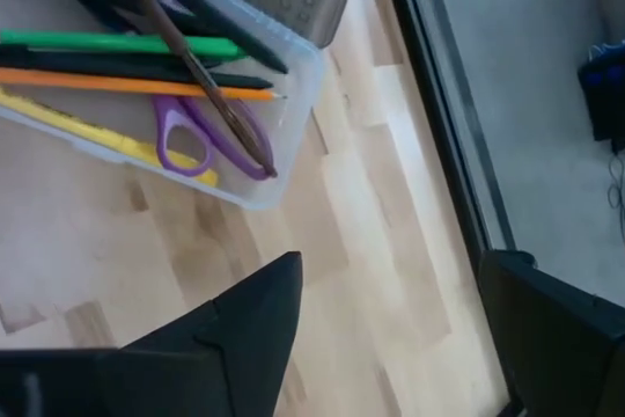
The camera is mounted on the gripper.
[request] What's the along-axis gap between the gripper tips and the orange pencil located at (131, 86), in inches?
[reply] 5.9 inches.
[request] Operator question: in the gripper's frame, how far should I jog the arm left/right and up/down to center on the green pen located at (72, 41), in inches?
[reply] Left 7.2 inches; up 2.8 inches.
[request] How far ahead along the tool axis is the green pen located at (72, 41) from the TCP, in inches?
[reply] 5.7 inches.
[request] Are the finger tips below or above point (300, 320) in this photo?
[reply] Above.
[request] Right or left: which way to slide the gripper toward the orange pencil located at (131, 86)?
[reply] Left.
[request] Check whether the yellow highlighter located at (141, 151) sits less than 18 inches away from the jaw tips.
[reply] Yes.
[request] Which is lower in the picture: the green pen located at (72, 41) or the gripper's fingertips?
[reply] The gripper's fingertips.
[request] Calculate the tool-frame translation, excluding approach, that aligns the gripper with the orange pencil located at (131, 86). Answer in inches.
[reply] Left 6.2 inches; up 1.8 inches.
